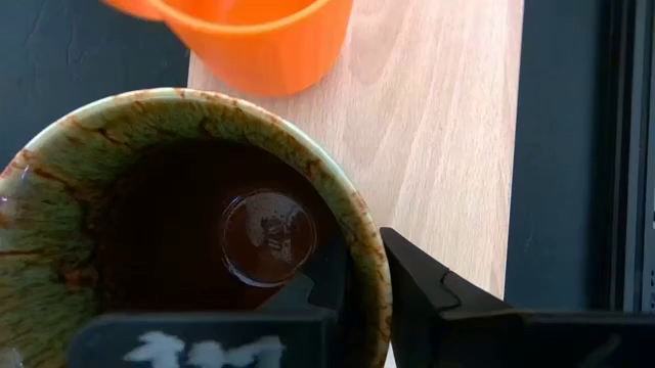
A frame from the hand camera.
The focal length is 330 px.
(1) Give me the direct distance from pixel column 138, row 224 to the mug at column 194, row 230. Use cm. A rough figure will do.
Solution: 3
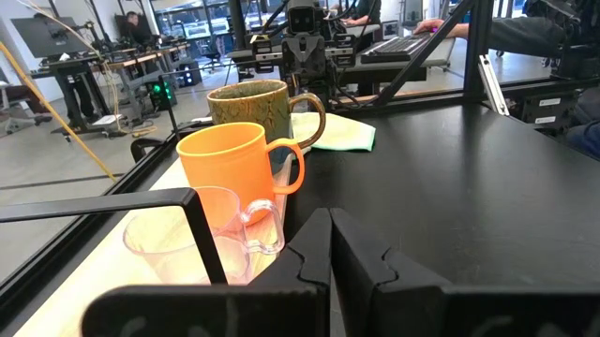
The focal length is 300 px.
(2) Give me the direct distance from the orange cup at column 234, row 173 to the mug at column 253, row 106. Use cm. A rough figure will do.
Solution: 11
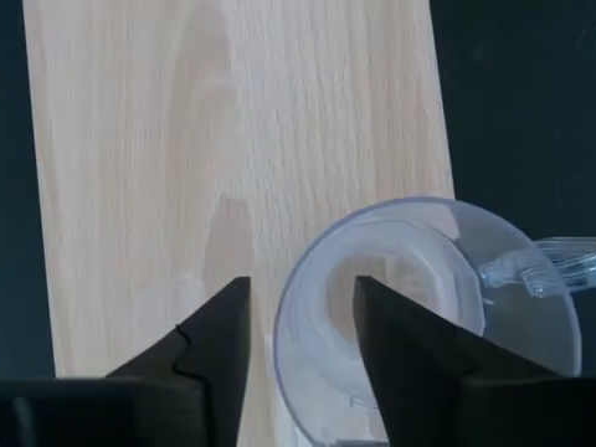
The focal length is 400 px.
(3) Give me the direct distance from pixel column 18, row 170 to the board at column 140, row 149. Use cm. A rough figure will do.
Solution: 10
